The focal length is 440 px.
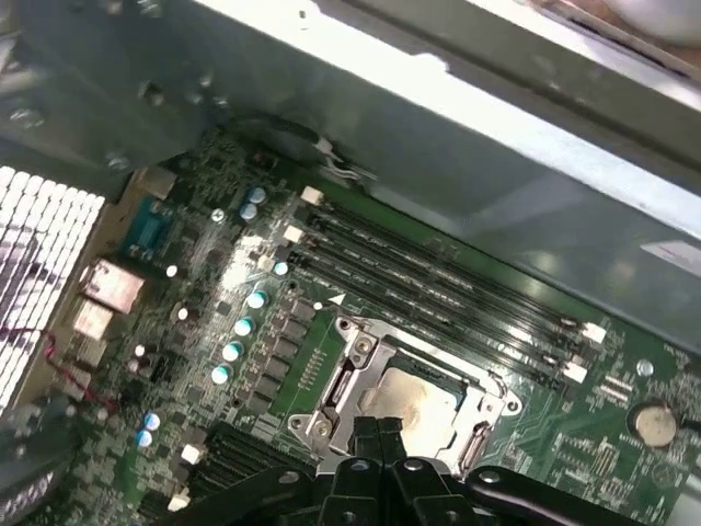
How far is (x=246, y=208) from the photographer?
0.211 metres

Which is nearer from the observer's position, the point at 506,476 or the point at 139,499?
the point at 506,476

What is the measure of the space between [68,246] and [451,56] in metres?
0.169

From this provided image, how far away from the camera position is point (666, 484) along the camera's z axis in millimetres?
217

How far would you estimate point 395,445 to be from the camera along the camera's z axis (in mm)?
132

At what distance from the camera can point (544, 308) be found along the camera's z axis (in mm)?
216

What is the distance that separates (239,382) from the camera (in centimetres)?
22.0

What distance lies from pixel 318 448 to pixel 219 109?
0.164m

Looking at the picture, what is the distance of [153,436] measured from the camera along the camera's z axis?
0.719ft

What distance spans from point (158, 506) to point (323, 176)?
0.615 feet

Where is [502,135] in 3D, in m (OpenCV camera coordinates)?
(0.025, -0.022, 0.071)

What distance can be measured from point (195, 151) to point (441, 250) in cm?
13.5

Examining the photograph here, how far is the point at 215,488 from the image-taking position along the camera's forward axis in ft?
0.705

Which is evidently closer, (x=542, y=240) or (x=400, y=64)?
(x=400, y=64)

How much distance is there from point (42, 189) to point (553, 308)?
0.225 metres

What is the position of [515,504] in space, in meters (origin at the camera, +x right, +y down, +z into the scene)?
(0.039, 0.055, 0.100)

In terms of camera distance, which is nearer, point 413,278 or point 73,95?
point 73,95

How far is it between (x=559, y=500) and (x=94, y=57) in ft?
0.510

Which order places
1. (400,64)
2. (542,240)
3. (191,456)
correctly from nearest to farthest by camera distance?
(400,64)
(542,240)
(191,456)

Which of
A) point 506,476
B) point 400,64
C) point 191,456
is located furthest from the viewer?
point 191,456

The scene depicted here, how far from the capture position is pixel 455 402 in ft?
0.690

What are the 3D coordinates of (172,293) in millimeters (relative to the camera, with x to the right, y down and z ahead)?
(-89, 13, 221)

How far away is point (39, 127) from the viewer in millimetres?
116
